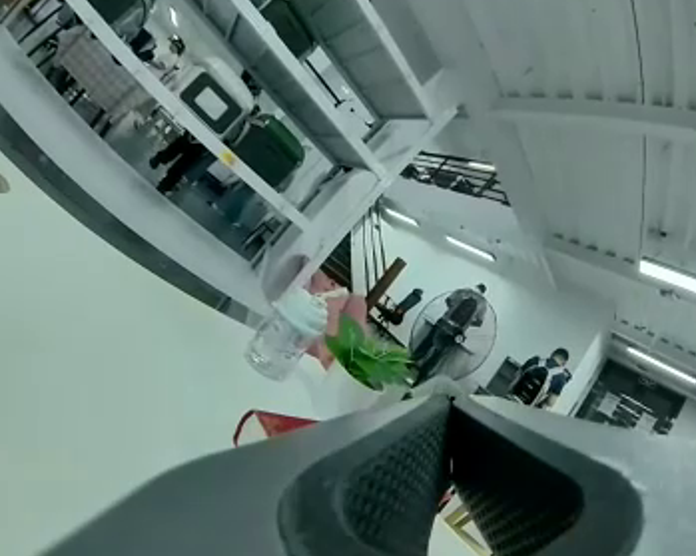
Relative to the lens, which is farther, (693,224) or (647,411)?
(647,411)

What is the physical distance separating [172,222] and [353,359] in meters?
1.251

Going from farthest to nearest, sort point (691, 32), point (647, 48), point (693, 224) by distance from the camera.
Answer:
point (693, 224)
point (647, 48)
point (691, 32)

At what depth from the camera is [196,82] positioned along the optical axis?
1.037m

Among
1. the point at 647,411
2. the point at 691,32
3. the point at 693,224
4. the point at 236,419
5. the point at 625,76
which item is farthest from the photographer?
the point at 647,411

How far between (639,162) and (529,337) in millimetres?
2996

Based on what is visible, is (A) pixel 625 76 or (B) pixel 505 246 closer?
(A) pixel 625 76

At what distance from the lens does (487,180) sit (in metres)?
4.684

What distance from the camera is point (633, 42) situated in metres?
0.847

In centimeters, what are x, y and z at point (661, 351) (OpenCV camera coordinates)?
(437.5, 125.1, 278.2)

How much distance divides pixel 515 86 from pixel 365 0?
5.089ft

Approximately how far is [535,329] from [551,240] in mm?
1420

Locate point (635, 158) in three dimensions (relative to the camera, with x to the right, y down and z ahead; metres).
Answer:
(2.025, -0.870, 1.407)

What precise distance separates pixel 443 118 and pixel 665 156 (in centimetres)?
162.6

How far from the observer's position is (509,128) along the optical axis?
2195 mm

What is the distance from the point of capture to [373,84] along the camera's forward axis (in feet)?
5.060

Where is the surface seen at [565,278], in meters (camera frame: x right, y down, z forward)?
(3.204, 0.057, 3.703)

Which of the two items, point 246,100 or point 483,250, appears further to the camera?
point 483,250

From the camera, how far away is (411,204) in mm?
5793

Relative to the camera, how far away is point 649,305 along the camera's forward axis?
8.265 ft

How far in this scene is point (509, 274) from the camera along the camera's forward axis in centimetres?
436.2

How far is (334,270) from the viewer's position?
4.960 metres

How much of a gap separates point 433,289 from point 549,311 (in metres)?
2.043
